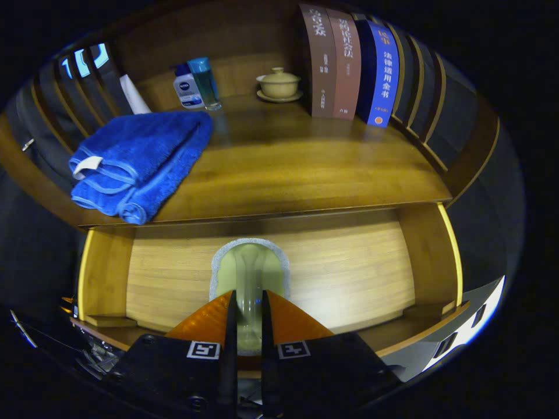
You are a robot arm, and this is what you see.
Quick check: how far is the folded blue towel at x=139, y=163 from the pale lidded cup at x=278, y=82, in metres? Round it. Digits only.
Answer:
0.27
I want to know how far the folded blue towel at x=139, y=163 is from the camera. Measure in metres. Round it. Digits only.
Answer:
0.15
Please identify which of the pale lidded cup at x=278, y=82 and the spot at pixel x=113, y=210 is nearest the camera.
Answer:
spot at pixel x=113, y=210
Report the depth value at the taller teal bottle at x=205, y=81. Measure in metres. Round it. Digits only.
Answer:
0.25
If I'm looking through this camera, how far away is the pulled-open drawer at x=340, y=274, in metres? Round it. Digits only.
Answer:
0.25
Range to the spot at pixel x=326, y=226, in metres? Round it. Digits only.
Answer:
0.28
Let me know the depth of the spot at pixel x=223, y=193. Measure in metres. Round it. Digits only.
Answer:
0.20
